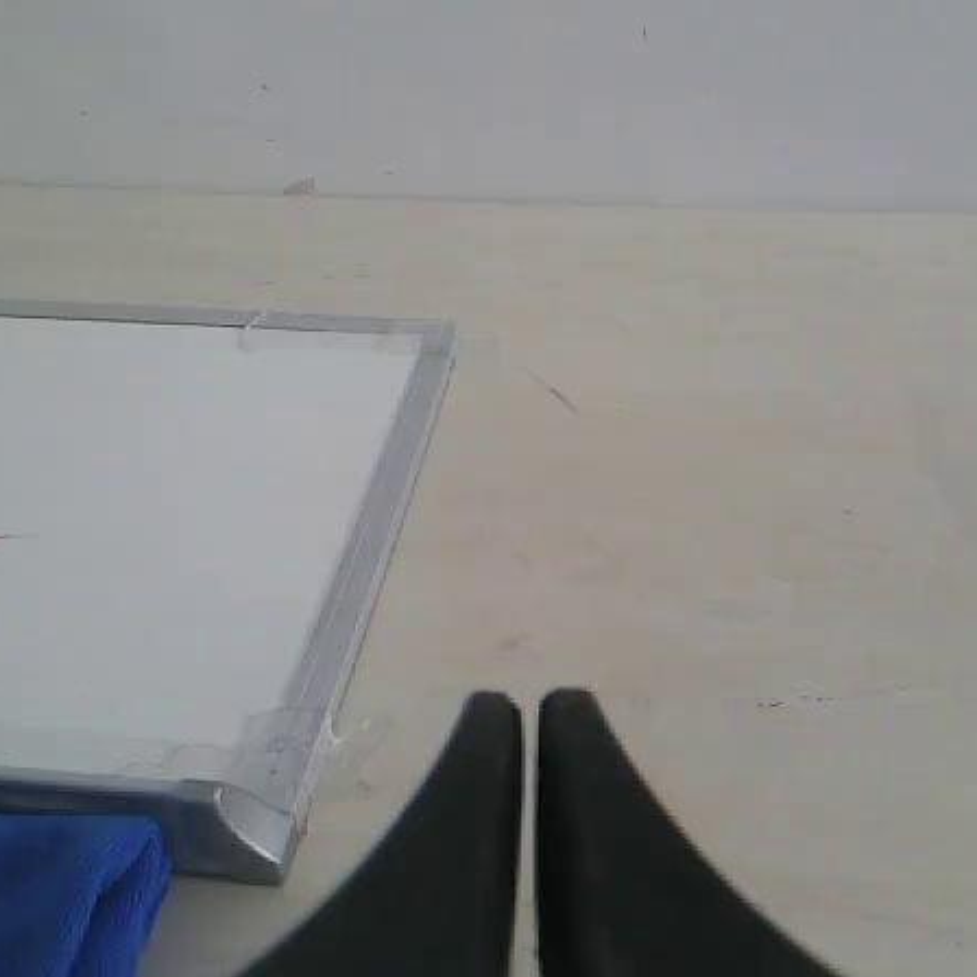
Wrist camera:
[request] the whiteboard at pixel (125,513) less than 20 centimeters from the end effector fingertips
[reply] no
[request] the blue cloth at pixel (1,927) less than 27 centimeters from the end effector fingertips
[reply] yes
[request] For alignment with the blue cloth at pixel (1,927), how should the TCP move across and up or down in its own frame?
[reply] left: 12.6 centimeters, then down: 11.6 centimeters
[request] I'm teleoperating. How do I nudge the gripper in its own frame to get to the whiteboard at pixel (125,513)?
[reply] left: 16.1 centimeters, then down: 8.9 centimeters, then forward: 29.5 centimeters
